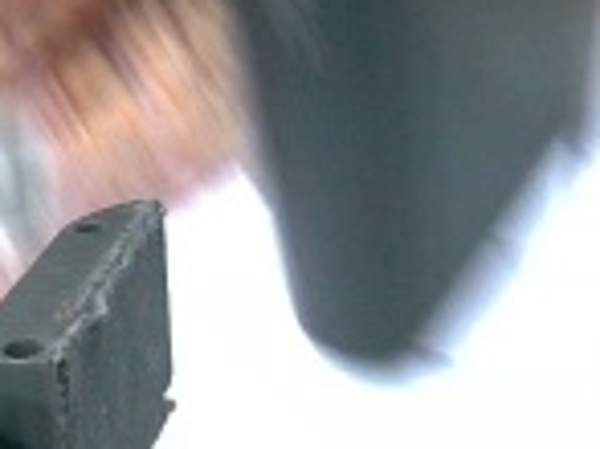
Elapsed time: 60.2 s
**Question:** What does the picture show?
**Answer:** A blurry close-up shows two dark grey gripper fingers over a bright white surface, with a streaked orange, brown and pink area at the upper left.

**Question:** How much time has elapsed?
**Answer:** 60.2 s

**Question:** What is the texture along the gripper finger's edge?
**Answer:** Rough and worn

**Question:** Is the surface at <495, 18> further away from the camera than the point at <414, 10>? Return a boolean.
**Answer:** true

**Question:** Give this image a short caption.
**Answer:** Dark gripper fingers against a bright white surface.

